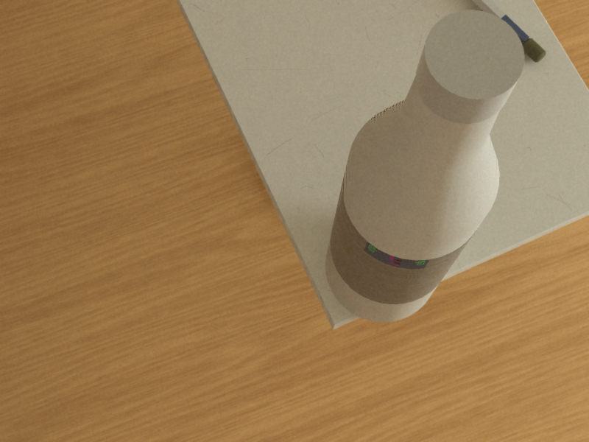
### How far would I have to move to get from pixel (216, 118) to the bottle seen at (423, 171) in a straight line, in cm? Round it. Leave out the unit.
36

### The bottle seen at (423, 171) vs pixel (551, 57): is the first one nearer the camera?
yes

### What depth does the camera see pixel (410, 303) at, in cm? Round it. Leave out the unit.
45

### Relative to the camera, is pixel (580, 64) nearer than pixel (258, 26)?
no

### Give the depth of pixel (216, 118) relative to the camera. Measure in cm. Round it. Leave out the unit.
67

### Quick check: how far is pixel (420, 6) from pixel (258, 26), in cm? Round it. Leave out the unit.
10

### the depth at pixel (420, 6), in cm? Round it. Leave out the unit.
55

### Camera distance of pixel (540, 162), in cm? Round it. Leave out the unit.
52

